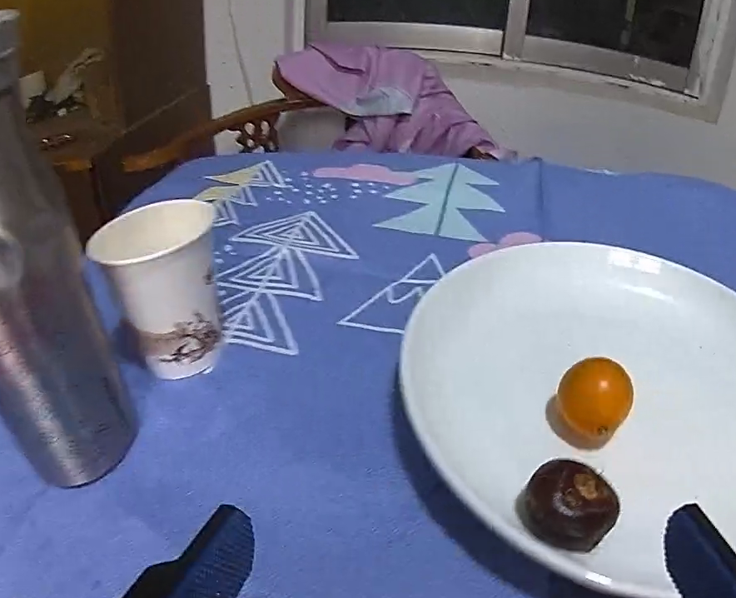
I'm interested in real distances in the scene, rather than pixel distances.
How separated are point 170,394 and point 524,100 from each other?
1.218 meters

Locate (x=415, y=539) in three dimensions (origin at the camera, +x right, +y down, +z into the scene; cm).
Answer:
(1.8, 10.1, 19.9)

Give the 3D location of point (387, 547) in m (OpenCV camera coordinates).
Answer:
(0.006, 0.103, 0.196)

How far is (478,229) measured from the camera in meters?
0.402

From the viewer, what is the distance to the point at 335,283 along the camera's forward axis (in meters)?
0.351

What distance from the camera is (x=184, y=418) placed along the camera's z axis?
0.259m

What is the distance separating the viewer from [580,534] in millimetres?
167

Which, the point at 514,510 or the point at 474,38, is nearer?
the point at 514,510

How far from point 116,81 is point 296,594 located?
1.034 m

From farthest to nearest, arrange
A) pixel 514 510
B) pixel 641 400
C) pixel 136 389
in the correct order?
pixel 136 389
pixel 641 400
pixel 514 510

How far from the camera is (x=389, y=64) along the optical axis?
974 mm

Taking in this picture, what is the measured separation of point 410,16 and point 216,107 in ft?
1.915

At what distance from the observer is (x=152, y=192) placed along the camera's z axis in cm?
48.6

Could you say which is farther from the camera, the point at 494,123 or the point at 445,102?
the point at 494,123

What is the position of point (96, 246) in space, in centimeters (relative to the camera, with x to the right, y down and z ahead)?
(-14.9, -3.3, 25.2)

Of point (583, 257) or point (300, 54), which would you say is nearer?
point (583, 257)

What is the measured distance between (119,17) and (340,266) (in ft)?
2.865

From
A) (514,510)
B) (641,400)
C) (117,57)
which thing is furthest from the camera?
(117,57)

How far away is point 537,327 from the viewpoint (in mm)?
296

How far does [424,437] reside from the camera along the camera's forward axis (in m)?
0.197

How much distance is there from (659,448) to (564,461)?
3.01 inches

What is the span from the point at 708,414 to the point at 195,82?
1.337 m

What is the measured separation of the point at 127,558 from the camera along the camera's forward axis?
0.190m
